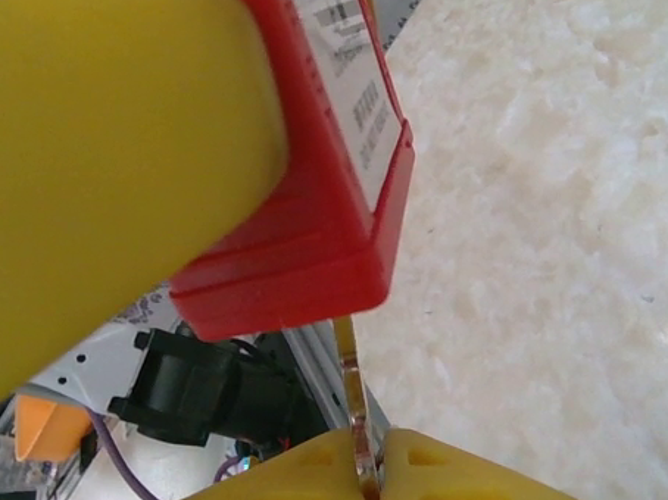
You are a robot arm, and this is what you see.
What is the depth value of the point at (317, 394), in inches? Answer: 19.6 inches
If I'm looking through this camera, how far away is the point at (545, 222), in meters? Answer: 0.378 meters
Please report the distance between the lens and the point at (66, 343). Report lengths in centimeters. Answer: 3.8 centimeters
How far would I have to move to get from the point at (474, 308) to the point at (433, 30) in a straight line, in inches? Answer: 13.0 inches
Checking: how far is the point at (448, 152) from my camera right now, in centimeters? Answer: 48.9 centimeters
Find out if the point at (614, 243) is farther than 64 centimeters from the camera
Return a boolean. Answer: false
